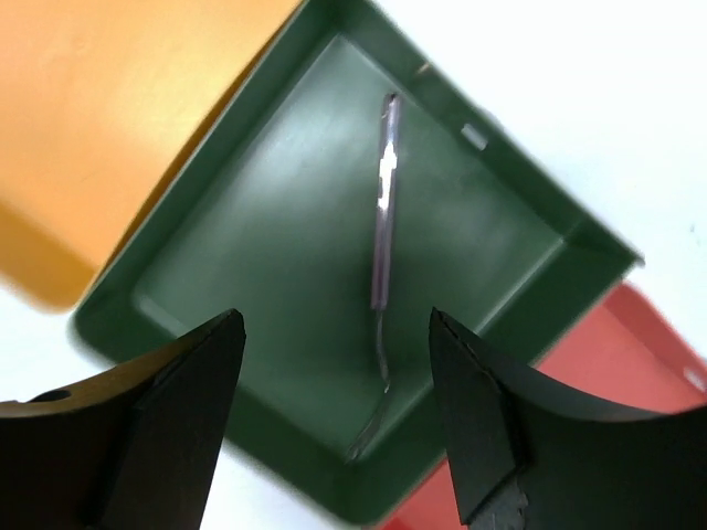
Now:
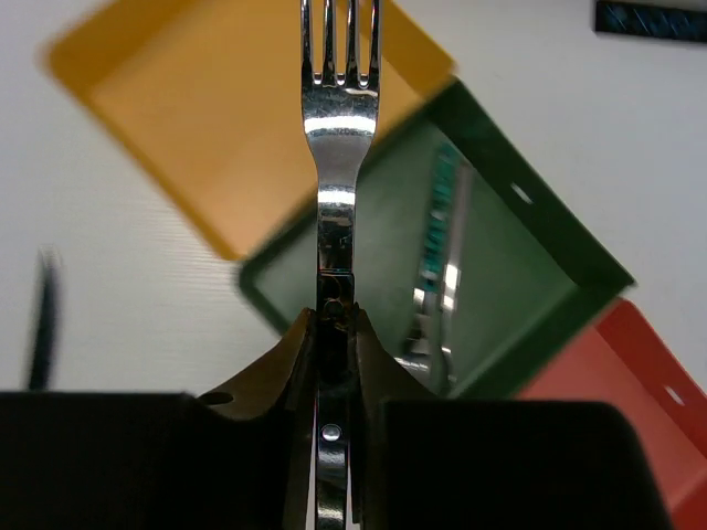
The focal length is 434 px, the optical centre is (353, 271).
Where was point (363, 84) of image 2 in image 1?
moved
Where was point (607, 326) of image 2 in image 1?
[612, 303]
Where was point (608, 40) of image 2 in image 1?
out of view
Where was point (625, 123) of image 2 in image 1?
out of view
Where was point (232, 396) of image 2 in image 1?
on the gripper
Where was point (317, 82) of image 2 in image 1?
moved
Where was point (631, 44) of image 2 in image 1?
out of view
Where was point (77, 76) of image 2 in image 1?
out of view
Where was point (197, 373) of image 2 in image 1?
hidden
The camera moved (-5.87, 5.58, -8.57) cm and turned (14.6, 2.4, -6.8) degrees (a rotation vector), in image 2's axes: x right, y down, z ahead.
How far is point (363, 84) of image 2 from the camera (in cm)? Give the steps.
Same point in image 1: it moved, so can't triangulate
Depth ≈ 12.7 cm
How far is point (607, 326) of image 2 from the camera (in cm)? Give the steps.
Same point in image 1: (612, 303)
Lens distortion: small
Without the rotation = (612, 303) rotated by (-14.6, -2.4, 6.8) degrees = (591, 448)
Shift in y = 448 - 326 = 122 px
Pixels from centre = 448 - 271 = 177 px
Depth = (focal length · move down - pixels from centre · move ahead) / shift = (434 · 5.58 - 177 · (-8.57)) / 122 = (2421.72 - (-1516.89)) / 122 = 3938.61 / 122 = 32.3 cm
